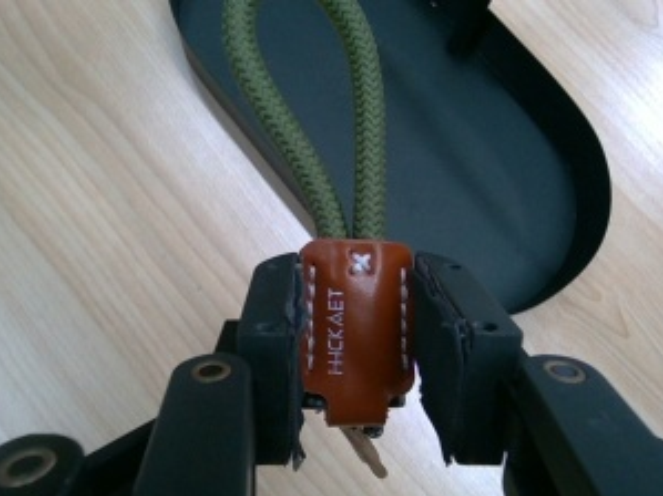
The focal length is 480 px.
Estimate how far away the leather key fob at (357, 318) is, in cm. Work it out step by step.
Real size ≈ 3.7 cm
Endpoints: (357, 240), (357, 426)
Apparent size = 426 − 240 = 186 px
Distance = focal length × real size ÷ apparent size = 480 × 3.7 ÷ 186 = 9.5 cm
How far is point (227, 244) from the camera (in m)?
0.268
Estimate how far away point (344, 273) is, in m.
0.097
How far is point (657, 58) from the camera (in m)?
0.313
